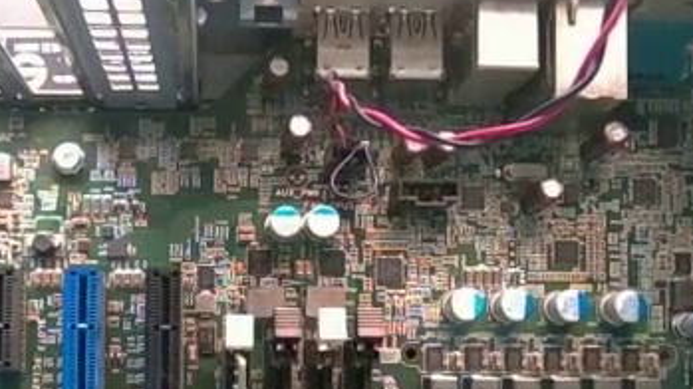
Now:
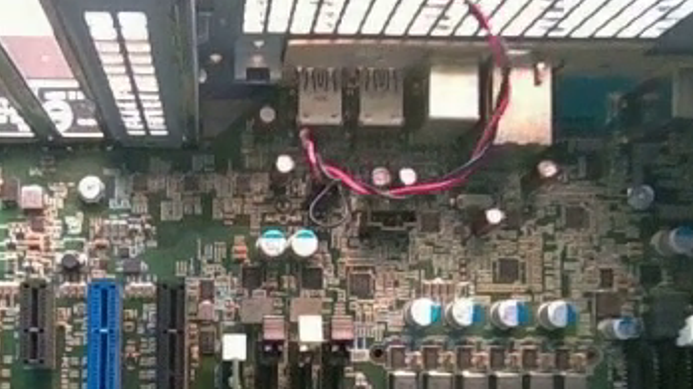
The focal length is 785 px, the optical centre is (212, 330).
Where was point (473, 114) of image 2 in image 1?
[531, 62]
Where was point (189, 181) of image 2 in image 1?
[186, 148]
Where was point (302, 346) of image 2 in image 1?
[322, 345]
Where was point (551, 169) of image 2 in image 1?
[619, 133]
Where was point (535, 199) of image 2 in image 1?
[597, 170]
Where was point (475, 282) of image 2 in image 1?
[526, 269]
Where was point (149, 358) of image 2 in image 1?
[138, 359]
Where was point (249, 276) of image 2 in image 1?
[256, 262]
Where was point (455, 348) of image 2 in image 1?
[503, 347]
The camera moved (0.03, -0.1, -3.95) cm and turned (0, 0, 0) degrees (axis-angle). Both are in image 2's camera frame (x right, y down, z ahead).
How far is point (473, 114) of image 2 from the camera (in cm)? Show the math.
In image 1: (531, 62)
Lens distortion: small
Without the rotation = (531, 62) rotated by (0, 0, 0) degrees = (531, 62)
Shift in x = 531 − 473 = 58 px
Pixels from centre = 531 − 212 = 319 px
Depth = (focal length × move right − pixels from centre × move ahead) / shift = (785 × 0.03 − 319 × (-3.95)) / 58 = (23.55 − (-1260.05)) / 58 = 1283.6 / 58 = 22.1 cm
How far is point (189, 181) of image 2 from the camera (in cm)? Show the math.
In image 1: (186, 148)
Lens distortion: small
Without the rotation = (186, 148) rotated by (0, 0, 0) degrees = (186, 148)
Shift in y = 148 − 181 = -33 px
Pixels from centre = 148 − 330 = -182 px
Depth = (focal length × move down − pixels from centre × move ahead) / shift = (785 × (-0.1) − (-182) × (-3.95)) / (-33) = (-78.5 − 718.9) / (-33) = -797.4 / (-33) = 24.2 cm
